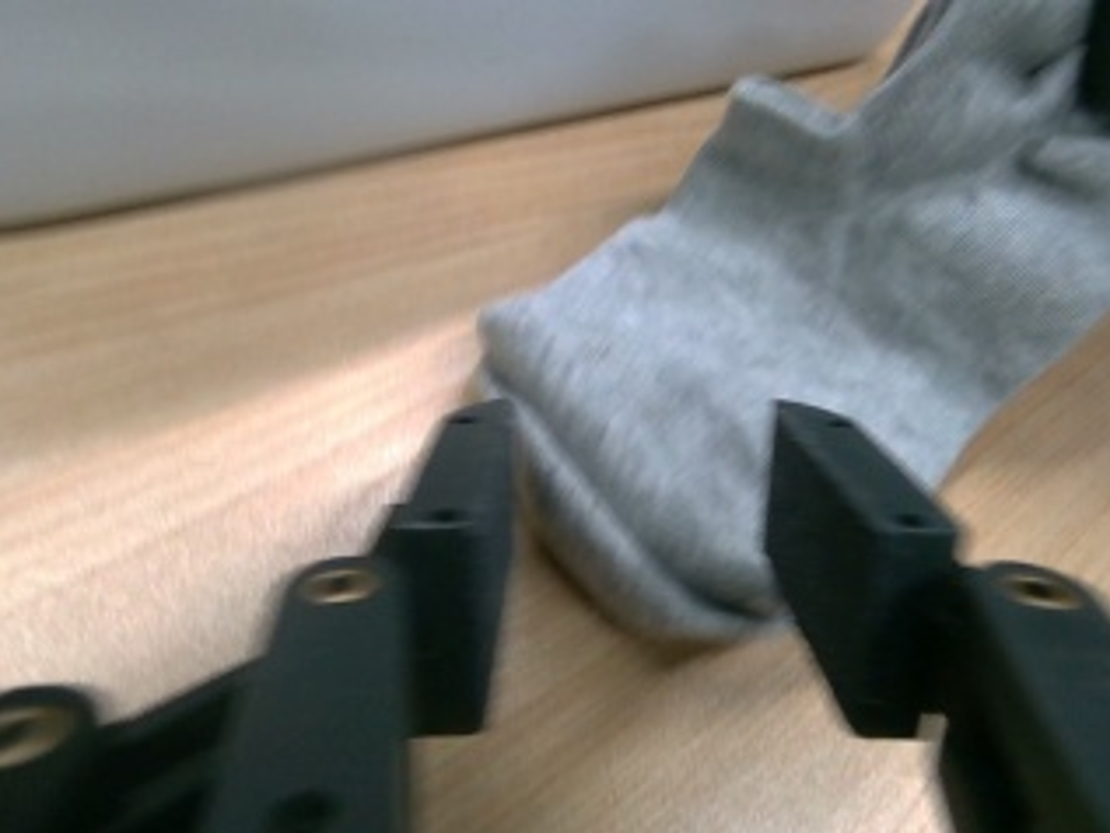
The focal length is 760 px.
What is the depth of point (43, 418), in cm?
10.9
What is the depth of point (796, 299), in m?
0.15
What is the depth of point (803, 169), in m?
0.15
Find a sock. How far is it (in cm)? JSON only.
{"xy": [859, 299], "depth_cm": 15.0}
